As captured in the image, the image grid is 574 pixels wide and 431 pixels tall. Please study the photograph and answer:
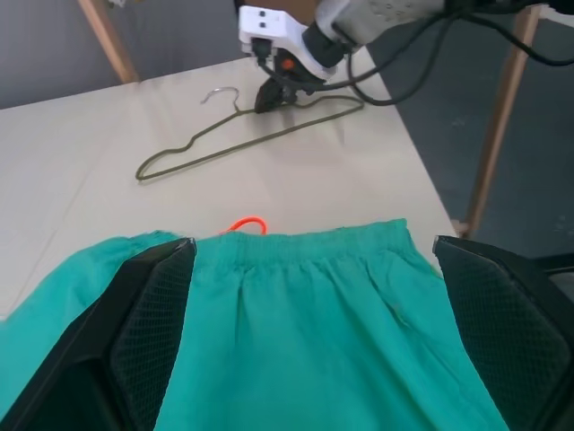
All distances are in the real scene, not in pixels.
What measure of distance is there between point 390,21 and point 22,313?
0.380 metres

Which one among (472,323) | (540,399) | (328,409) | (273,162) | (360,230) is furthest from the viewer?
(273,162)

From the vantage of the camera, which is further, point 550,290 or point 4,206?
point 4,206

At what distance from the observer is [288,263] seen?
0.262 metres

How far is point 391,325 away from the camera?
0.701ft

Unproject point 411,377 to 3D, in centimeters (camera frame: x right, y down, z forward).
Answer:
(6.8, 8.8, 19.1)

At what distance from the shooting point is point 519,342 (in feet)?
0.223

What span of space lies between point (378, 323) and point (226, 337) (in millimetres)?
97

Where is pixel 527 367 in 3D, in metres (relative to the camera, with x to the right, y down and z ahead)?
(0.045, 0.028, 0.066)

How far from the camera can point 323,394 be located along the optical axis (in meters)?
0.194

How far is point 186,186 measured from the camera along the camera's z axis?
0.388 m

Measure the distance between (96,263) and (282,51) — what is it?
0.863ft

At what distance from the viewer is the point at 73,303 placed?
0.807 ft

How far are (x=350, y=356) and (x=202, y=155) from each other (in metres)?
0.297

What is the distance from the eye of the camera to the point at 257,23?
33.2cm

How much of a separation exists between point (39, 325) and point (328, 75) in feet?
1.118

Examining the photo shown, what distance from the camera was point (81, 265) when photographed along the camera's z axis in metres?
0.262

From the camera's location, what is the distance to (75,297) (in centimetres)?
24.9

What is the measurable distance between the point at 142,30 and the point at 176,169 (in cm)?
58.0

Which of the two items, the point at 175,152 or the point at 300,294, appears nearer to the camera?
the point at 300,294

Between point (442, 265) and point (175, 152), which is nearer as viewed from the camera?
point (442, 265)

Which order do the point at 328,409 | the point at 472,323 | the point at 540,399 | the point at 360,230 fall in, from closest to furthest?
the point at 540,399 < the point at 472,323 < the point at 328,409 < the point at 360,230

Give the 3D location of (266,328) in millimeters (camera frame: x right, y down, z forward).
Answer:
(-13, 71, 225)
